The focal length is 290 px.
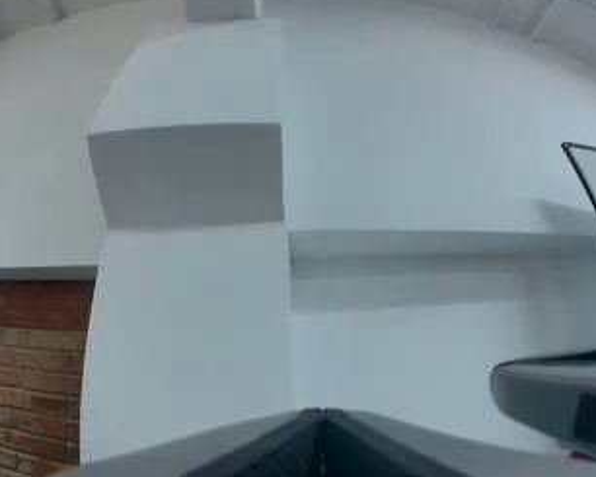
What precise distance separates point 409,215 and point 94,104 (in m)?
1.107

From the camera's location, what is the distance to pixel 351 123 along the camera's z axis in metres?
0.829

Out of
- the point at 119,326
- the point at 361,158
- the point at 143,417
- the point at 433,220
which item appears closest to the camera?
the point at 143,417

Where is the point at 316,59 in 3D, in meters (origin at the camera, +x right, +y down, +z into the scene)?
(0.058, -0.662, 1.004)

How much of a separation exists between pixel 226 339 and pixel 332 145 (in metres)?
0.558

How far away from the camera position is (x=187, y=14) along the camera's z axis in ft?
2.521

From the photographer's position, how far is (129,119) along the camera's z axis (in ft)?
1.801

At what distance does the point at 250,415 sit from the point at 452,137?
937 millimetres

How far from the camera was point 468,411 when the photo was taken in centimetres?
59.1

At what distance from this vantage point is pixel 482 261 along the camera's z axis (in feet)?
2.615

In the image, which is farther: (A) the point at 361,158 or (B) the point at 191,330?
(A) the point at 361,158

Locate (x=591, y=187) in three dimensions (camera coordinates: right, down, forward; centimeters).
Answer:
(81.1, -16.4, 59.5)

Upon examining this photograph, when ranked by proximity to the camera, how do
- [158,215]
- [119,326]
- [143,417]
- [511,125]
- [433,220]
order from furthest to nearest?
1. [511,125]
2. [433,220]
3. [158,215]
4. [119,326]
5. [143,417]

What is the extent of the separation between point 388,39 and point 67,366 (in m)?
1.655

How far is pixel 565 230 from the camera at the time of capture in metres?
0.691

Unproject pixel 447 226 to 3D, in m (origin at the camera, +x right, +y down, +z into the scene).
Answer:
(0.364, -0.033, 0.666)

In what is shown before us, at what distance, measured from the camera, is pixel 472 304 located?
73.0cm

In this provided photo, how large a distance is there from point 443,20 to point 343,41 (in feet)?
2.736

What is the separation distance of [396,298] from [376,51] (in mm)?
992

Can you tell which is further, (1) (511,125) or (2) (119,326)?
(1) (511,125)

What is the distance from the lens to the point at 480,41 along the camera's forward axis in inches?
51.23

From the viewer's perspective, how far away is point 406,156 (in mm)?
778

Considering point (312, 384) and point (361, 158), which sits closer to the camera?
point (312, 384)
